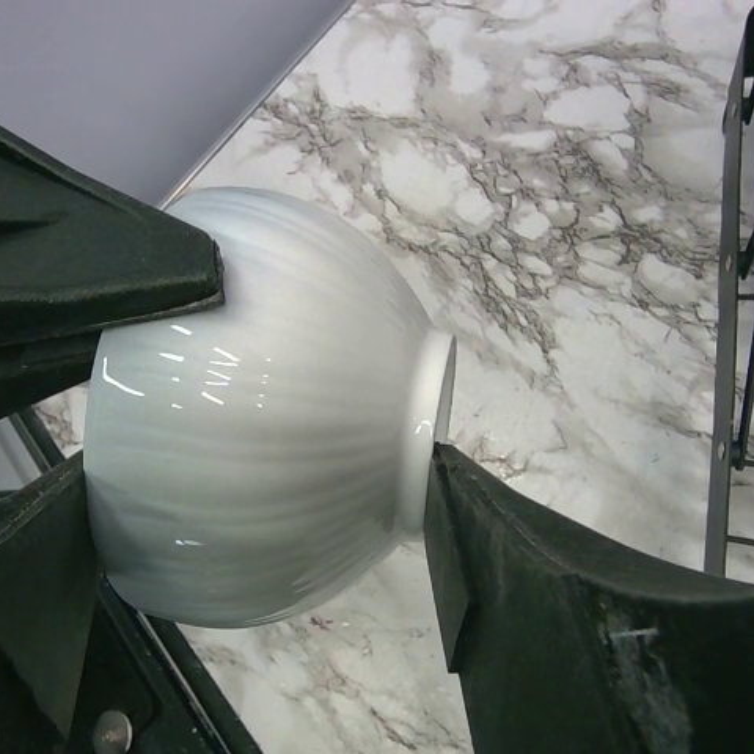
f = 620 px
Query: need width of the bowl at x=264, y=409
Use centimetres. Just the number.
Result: 7.2
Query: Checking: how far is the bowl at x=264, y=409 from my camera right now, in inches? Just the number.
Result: 4.6
